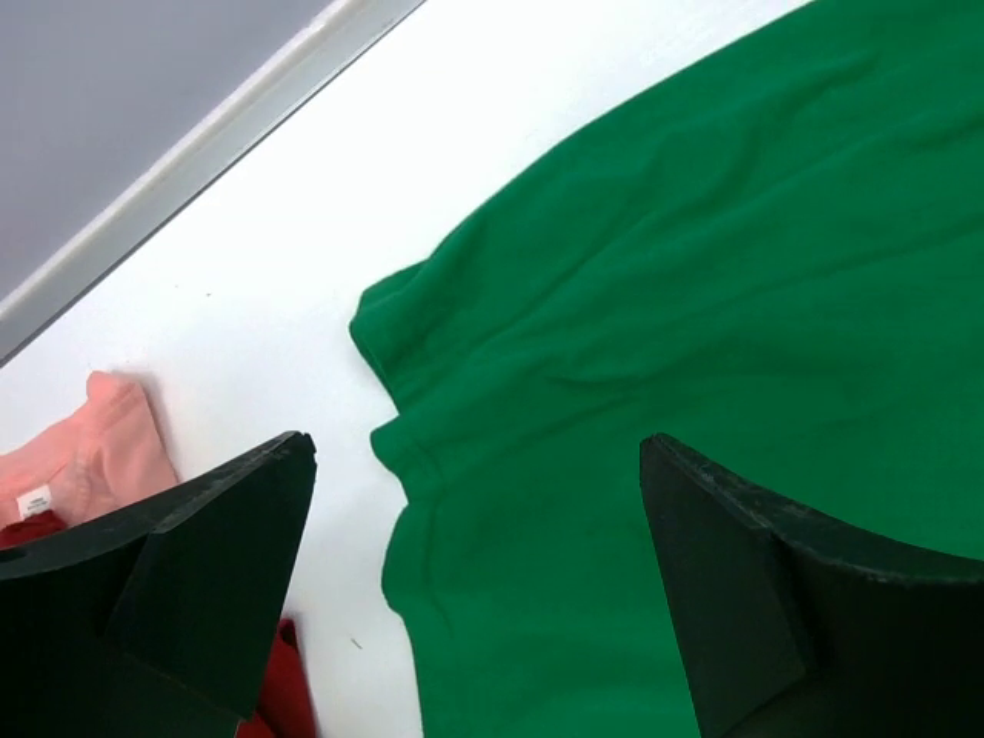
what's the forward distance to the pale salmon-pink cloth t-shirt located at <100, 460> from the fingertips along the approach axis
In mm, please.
Roughly 74 millimetres.
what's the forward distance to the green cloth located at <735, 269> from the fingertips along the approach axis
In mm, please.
Roughly 102 millimetres.
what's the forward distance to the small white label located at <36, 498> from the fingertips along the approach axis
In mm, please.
Roughly 79 millimetres.
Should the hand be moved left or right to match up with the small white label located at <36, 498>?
From what I can see, left.
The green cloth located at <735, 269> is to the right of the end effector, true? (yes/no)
yes
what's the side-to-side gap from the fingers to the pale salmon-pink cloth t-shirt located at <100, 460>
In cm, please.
19.1 centimetres left, roughly.
